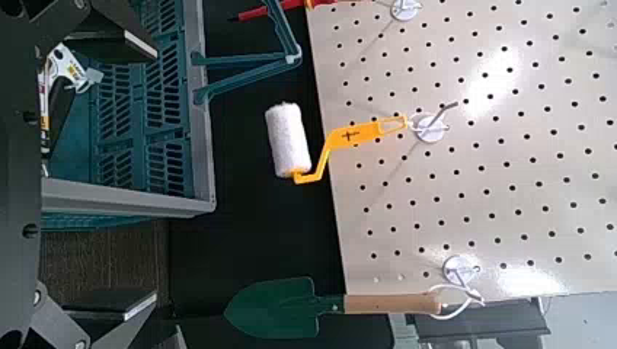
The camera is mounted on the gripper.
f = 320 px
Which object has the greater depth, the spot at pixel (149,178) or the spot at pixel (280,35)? spot at pixel (149,178)
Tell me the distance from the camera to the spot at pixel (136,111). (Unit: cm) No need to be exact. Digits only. 36
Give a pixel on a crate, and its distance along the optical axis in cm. (146,131), 35 cm
